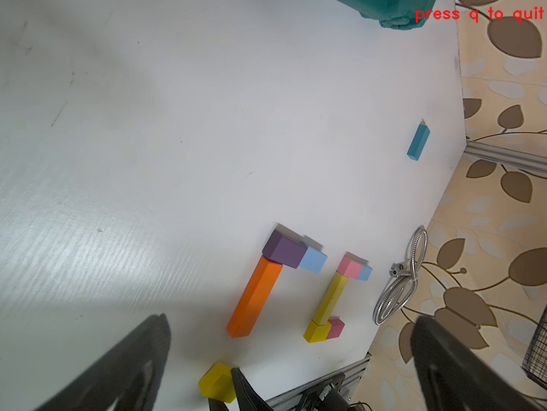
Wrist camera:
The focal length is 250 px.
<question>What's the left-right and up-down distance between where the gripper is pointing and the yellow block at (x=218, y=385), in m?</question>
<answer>0.084 m to the left, then 0.234 m down</answer>
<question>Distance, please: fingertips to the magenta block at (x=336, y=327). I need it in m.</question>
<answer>roughly 0.448 m</answer>
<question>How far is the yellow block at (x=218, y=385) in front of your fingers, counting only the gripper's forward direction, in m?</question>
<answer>roughly 0.100 m</answer>
